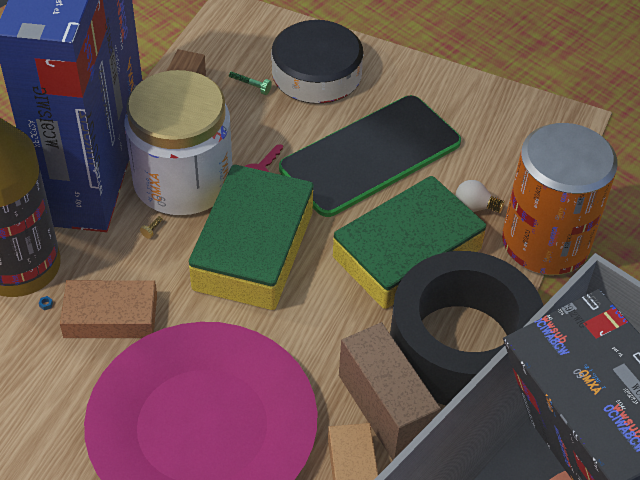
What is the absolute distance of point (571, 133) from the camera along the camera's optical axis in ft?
2.990

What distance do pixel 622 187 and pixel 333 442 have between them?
14.71 inches

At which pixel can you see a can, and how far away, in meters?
(317, 61), 1.066 meters

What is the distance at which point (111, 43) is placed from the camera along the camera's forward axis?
3.032ft

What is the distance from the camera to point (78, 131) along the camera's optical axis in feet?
2.905

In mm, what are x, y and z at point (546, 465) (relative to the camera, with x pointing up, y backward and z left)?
(-164, -848, -164)

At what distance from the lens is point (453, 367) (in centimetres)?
84.6

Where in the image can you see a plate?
(201, 408)

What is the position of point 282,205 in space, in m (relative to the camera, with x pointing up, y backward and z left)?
(0.028, -0.952, 0.031)

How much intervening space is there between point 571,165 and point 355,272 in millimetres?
191

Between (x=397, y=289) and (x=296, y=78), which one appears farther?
(x=296, y=78)

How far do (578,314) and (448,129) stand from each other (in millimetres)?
398

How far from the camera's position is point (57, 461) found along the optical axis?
84.4 centimetres

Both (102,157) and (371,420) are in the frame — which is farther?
(102,157)

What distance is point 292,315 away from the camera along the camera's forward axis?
3.051ft

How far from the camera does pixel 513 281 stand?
89.7 cm

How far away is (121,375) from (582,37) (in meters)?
0.578

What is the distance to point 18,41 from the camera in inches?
32.31

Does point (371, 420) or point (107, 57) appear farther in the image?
point (107, 57)
